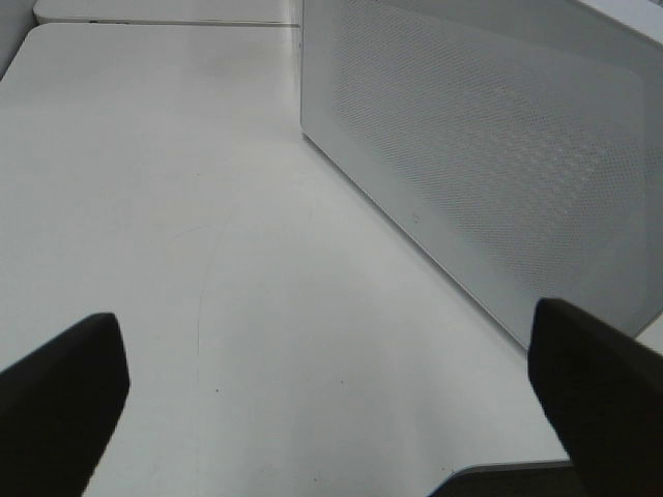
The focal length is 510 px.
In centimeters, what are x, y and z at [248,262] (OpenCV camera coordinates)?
(-7.3, 3.3, 45.4)

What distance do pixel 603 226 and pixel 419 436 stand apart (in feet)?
0.62

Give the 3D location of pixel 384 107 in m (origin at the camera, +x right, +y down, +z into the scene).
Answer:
(0.045, -0.097, 0.420)

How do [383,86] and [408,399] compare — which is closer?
[408,399]

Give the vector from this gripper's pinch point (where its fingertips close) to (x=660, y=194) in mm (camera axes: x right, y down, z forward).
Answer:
(166, -48, 138)

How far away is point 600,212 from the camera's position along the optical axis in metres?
0.29

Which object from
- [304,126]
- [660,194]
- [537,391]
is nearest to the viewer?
[537,391]

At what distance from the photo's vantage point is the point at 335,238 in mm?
477

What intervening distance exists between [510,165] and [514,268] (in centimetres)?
8.1

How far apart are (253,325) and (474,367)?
0.582ft

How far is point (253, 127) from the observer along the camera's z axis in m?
0.58

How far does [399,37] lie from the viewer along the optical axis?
0.37 meters

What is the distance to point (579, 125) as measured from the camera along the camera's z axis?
0.920ft

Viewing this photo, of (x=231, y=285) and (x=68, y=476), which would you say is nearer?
(x=68, y=476)

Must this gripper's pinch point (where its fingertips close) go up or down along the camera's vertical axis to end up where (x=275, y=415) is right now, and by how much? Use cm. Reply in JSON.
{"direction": "down", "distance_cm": 10.4}

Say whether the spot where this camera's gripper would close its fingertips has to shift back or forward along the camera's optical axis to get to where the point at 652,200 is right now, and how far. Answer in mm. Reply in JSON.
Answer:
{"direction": "forward", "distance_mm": 143}

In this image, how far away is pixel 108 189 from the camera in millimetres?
504

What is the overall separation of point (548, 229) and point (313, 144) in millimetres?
298

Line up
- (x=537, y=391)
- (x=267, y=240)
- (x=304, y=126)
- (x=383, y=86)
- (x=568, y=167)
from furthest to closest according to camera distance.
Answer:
(x=304, y=126)
(x=267, y=240)
(x=383, y=86)
(x=568, y=167)
(x=537, y=391)

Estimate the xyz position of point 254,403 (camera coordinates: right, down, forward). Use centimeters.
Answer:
(-5.5, 12.9, 37.2)

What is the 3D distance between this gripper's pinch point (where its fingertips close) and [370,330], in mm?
301

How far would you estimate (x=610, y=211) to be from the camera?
28.6cm

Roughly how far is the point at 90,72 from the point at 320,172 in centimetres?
32.6

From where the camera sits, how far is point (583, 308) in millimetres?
330

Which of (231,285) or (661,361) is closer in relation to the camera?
(661,361)

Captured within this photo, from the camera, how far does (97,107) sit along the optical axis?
589 mm

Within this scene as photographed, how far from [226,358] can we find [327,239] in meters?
0.14
